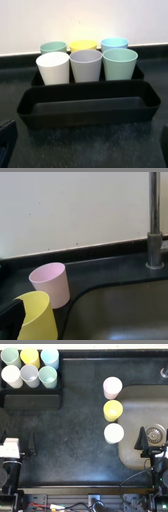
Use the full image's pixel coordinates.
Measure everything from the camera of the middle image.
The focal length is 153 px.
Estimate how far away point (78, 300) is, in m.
0.361
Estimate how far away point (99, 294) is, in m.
0.377
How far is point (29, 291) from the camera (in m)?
0.423
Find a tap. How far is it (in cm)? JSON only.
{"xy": [154, 223], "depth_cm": 36.9}
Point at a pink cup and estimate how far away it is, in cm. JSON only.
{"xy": [49, 284], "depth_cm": 30.0}
